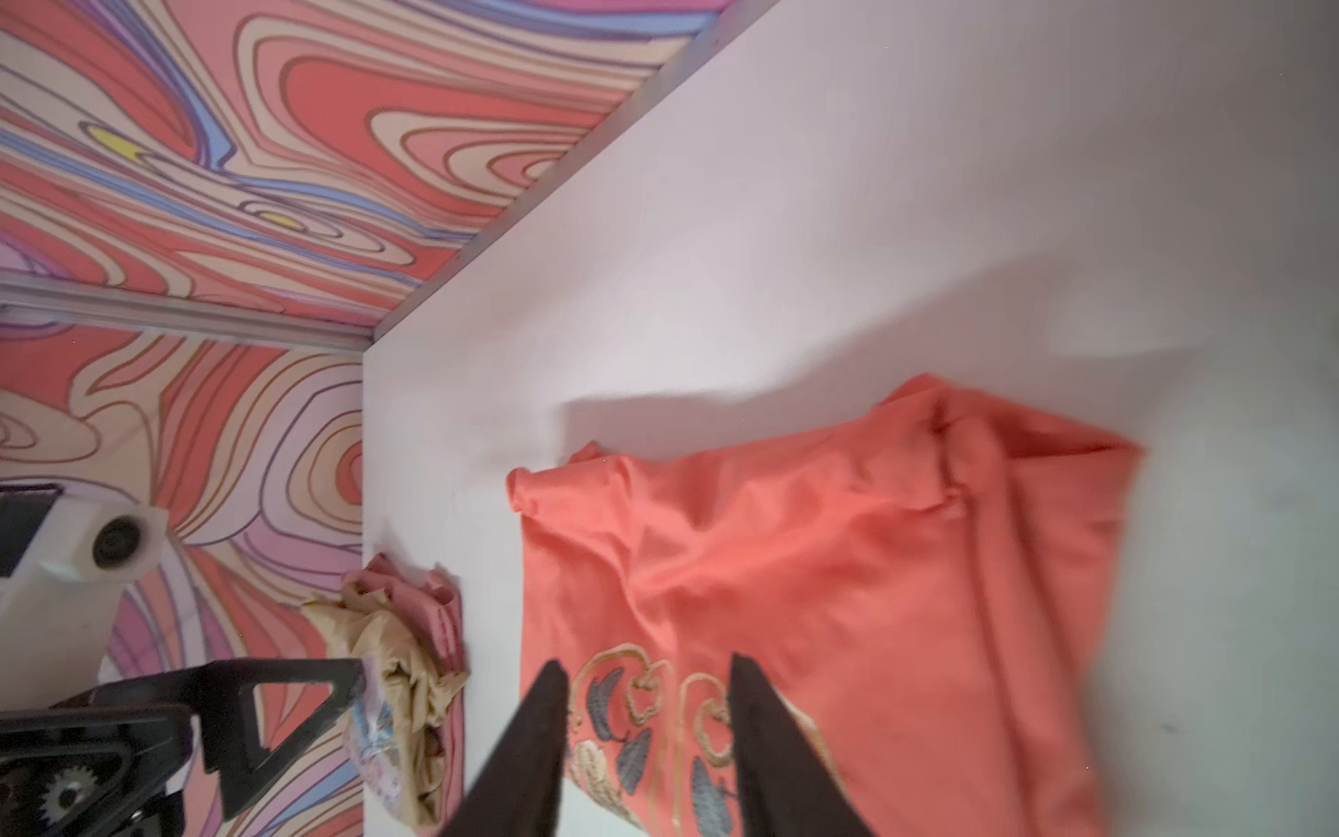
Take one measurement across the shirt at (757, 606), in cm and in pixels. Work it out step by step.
True span ≈ 26.0 cm
Opposite edges: (524, 606), (1107, 606)
Span in pixels = 1107 - 524 = 583 px
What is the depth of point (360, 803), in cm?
65.1
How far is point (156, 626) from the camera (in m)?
0.546
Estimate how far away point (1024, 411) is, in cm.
14.3
